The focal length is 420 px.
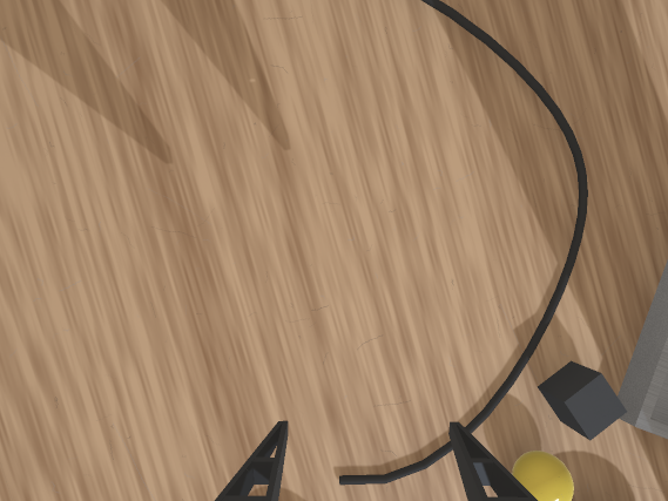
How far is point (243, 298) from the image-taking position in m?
0.224

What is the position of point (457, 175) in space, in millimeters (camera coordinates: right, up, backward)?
(68, 41, -234)

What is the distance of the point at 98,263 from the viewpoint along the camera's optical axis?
0.717ft

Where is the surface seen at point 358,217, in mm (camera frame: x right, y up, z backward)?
(13, 18, -229)

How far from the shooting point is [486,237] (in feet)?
0.770

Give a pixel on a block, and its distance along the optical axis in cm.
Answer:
(582, 399), 21.3 cm

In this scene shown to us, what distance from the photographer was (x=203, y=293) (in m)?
0.223

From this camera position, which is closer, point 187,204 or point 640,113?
point 187,204

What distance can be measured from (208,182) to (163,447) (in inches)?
5.50

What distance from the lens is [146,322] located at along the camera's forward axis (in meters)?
0.220

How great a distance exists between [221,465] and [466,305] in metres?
0.157

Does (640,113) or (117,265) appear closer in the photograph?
(117,265)

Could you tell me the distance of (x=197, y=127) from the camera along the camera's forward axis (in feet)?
0.731

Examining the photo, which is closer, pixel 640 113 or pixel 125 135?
pixel 125 135

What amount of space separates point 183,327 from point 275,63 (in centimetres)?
14.7

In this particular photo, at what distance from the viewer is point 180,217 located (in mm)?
222

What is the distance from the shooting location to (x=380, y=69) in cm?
23.1

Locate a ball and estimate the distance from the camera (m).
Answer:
(545, 479), 0.209 m

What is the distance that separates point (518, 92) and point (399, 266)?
119 mm
